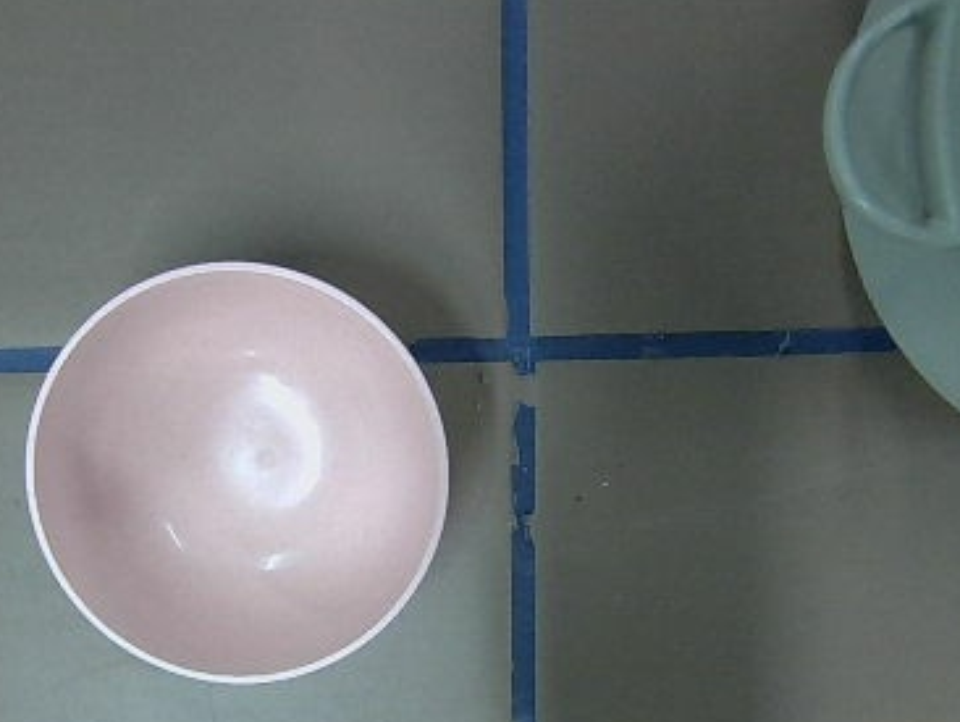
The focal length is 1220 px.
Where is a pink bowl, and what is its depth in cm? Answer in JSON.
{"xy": [240, 450], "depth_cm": 48.7}
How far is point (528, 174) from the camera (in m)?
0.47
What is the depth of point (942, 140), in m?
0.35
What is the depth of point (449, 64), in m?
0.47
